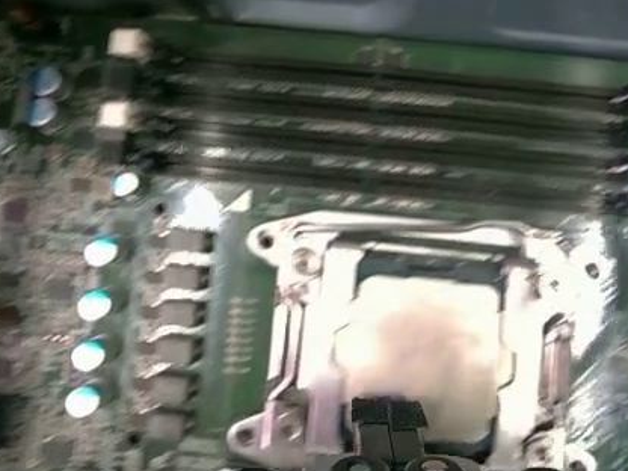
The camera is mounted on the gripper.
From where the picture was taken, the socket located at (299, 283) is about 17.2 centimeters away.
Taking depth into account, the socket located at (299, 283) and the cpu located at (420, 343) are 3.8 centimeters apart.
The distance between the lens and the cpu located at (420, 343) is 16.6 centimeters.
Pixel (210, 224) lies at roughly 17.9 centimeters from the camera.
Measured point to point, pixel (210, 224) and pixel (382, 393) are 6.9 centimeters apart.
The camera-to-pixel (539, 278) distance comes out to 16.6 centimeters.
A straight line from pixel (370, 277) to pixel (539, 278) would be 4.8 centimeters long.
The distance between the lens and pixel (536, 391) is 16.5 centimeters.
